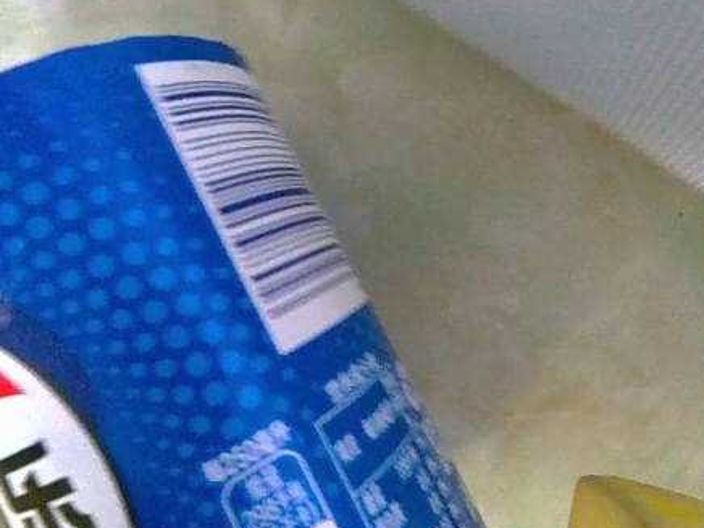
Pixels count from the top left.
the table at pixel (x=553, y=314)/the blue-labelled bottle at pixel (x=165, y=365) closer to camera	The blue-labelled bottle.
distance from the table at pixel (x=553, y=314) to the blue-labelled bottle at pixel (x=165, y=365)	7 centimeters.
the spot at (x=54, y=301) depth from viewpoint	6 centimeters.
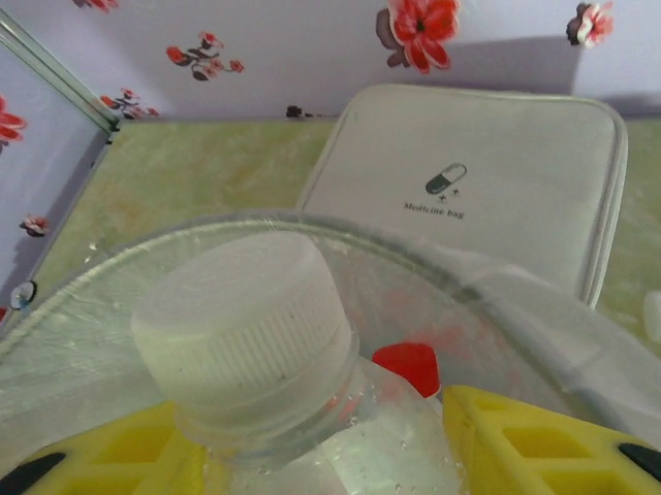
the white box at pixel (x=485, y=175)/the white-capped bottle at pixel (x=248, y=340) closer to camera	The white-capped bottle.
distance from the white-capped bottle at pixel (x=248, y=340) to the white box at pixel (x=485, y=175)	32 centimeters.
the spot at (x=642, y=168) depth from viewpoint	39 centimeters.
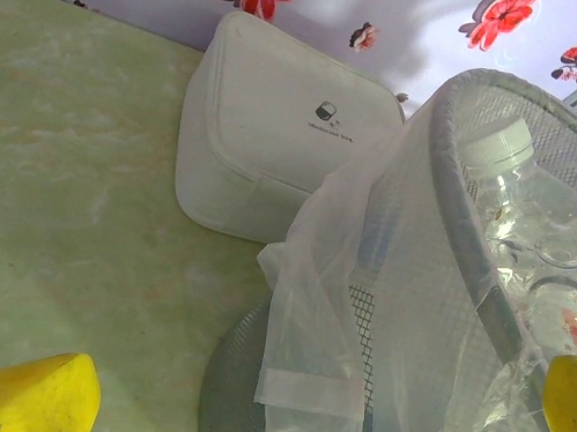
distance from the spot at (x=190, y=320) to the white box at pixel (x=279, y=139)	18 centimeters.
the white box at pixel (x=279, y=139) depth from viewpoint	42 centimeters.
